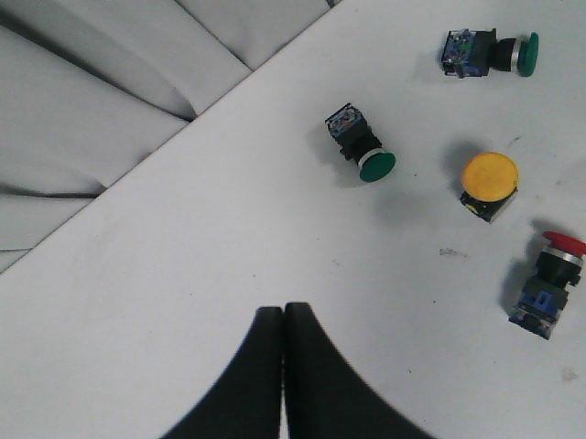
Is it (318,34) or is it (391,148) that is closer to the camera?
(391,148)

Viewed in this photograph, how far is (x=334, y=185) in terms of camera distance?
46.8cm

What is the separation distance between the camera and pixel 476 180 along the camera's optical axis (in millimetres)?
341

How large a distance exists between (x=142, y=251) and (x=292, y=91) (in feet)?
0.861

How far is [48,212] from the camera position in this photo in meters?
0.563

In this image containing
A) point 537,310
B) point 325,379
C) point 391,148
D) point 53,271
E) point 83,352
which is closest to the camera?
point 325,379

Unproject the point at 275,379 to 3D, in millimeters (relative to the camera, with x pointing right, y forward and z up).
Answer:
(-3, 78, -31)

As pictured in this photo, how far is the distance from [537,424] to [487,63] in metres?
0.310

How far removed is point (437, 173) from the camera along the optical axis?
0.430m

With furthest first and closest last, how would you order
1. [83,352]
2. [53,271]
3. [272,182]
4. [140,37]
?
[53,271]
[83,352]
[272,182]
[140,37]

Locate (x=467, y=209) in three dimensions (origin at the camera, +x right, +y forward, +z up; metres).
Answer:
(0.159, 0.412, -0.010)

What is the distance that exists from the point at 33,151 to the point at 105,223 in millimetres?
145

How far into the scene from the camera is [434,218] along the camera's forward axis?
422mm

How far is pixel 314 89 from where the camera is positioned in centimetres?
50.5

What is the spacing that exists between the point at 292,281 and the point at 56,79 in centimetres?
28.9

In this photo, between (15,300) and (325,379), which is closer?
(325,379)

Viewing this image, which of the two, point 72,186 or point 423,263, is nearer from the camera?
point 423,263

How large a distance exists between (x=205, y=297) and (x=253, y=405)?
44.6 centimetres

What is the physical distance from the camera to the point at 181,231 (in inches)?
20.86

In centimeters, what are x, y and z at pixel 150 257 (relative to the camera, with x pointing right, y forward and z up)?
(-17.1, 53.9, -7.0)

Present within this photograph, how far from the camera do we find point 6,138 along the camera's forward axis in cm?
42.2

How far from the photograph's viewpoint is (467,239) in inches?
16.01

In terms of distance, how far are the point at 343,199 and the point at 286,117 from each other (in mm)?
121
